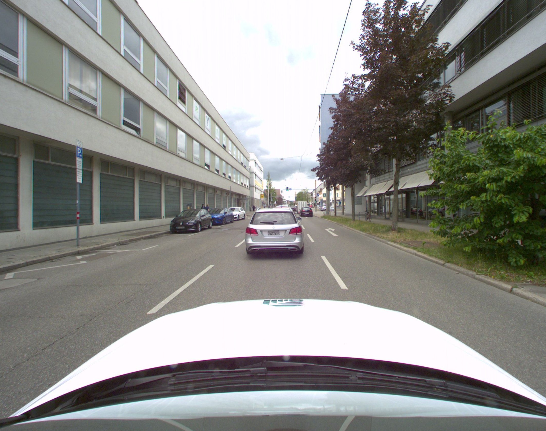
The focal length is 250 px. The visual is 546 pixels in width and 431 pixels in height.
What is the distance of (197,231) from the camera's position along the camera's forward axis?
15395 mm

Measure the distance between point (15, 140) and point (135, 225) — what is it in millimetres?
7680

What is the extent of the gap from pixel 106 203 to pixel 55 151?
335 cm

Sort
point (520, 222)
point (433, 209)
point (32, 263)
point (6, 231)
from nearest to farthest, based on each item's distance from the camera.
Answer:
point (520, 222), point (433, 209), point (32, 263), point (6, 231)

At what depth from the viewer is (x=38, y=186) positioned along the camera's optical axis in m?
10.0

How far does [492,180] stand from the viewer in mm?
5138

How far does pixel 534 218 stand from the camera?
18.0ft

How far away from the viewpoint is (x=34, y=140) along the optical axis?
9.74 m

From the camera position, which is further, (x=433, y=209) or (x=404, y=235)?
(x=404, y=235)

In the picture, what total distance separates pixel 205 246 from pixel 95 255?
352 cm

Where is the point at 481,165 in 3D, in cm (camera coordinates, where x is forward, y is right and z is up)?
(622, 540, 129)

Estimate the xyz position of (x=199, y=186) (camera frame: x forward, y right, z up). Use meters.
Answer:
(27.72, -8.14, 3.19)

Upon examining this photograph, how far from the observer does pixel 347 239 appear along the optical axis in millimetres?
11196

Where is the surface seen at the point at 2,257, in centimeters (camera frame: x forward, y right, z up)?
(765, -803, -123)

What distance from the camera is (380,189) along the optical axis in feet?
82.0

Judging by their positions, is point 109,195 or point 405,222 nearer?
point 109,195

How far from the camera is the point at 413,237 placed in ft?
34.2

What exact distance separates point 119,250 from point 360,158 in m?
16.4

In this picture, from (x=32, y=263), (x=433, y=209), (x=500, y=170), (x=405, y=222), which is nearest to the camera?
(x=500, y=170)

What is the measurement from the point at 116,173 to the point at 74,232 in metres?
4.26

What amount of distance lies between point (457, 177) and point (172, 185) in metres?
20.2

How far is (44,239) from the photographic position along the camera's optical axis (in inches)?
406

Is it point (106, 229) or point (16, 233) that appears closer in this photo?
point (16, 233)
